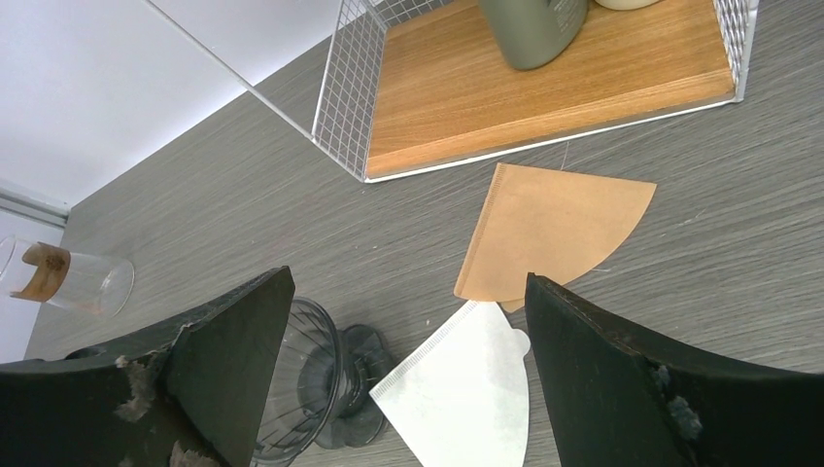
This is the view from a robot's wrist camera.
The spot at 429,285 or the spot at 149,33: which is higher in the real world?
the spot at 149,33
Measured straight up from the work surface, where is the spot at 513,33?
approximately 5.4 cm
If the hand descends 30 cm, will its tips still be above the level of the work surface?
no
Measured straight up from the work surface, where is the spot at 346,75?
approximately 5.1 cm
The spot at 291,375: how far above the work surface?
approximately 4.0 cm
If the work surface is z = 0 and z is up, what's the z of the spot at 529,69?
approximately 1.5 cm
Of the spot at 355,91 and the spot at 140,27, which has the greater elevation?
the spot at 140,27
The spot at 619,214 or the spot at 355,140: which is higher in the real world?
the spot at 355,140
